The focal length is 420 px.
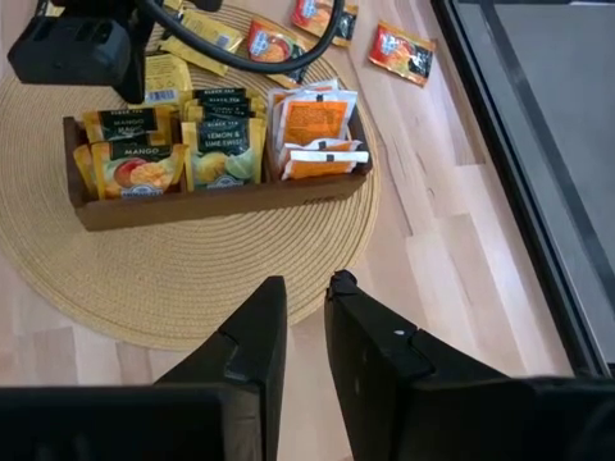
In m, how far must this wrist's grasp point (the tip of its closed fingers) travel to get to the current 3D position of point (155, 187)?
0.257

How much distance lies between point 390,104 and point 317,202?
159mm

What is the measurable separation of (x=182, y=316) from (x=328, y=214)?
0.165 m

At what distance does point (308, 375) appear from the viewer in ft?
1.172

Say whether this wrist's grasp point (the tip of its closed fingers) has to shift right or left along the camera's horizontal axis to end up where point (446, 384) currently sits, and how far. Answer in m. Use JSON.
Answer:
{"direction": "right", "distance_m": 0.017}

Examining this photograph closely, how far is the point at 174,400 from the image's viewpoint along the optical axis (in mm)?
34

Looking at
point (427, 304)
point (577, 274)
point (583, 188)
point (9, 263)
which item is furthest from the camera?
point (583, 188)

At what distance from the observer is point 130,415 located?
34mm

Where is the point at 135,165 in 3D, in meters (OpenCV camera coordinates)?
(-0.136, -0.051, 0.318)

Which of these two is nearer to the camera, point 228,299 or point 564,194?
point 228,299

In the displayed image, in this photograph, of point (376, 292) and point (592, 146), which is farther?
point (592, 146)

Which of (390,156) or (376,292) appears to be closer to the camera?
(376,292)

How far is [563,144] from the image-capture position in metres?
1.793

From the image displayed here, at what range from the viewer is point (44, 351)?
0.305 meters

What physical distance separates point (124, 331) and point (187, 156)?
0.490 feet

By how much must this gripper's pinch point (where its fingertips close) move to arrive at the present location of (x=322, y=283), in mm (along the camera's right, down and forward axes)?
(11, 30, 274)

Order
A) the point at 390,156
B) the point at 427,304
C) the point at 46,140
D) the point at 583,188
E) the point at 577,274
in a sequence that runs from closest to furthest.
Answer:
1. the point at 46,140
2. the point at 427,304
3. the point at 390,156
4. the point at 577,274
5. the point at 583,188

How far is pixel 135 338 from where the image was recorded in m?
0.325

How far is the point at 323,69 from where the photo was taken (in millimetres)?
459

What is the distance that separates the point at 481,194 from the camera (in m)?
0.469

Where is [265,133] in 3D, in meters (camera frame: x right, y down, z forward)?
(-0.036, -0.083, 0.357)

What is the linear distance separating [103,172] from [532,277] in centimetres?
42.7

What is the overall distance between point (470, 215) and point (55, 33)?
403 mm

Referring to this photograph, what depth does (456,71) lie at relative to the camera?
0.518 metres

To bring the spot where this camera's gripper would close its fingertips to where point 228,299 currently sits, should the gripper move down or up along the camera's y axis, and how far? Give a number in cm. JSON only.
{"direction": "down", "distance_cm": 4.1}

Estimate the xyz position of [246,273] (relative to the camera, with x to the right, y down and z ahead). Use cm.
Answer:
(-5.4, 3.8, 36.7)

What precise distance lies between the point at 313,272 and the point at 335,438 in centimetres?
14.0
